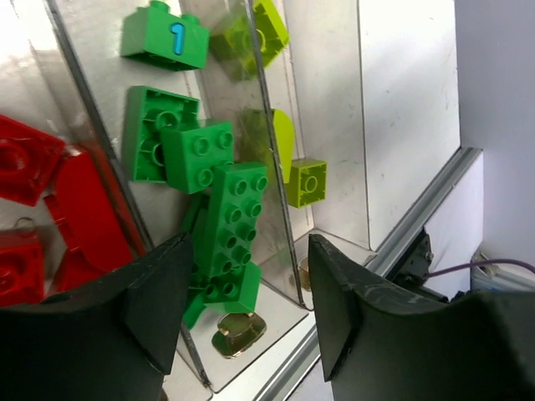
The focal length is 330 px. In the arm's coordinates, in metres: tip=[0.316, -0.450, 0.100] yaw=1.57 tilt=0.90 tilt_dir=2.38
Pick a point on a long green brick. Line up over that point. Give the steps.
Long green brick: pixel (234, 234)
Spot straight below the gripper: (212, 222)
Offset right in the picture ≈ 0.011 m
Offset up in the picture ≈ -0.009 m
Picture right, in the arm's axes = (cos(yaw), sin(yaw)) = (cos(1.57), sin(1.57)) = (0.001, 1.000)
Picture up, in the arm's axes = (-sin(yaw), cos(yaw)) = (-1.000, 0.001)
Move = offset right × picture right + offset up × picture up = 0.011 × (0.001, 1.000) + (-0.009) × (-1.000, 0.001) = (0.009, 0.011) m
Target = tip + move = (0.316, -0.450) + (0.009, 0.011) = (0.325, -0.439) m
Length of the move = √(0.009² + 0.011²) = 0.014 m
Lined up already (within 0.02 m)? 0.014 < 0.02, so yes
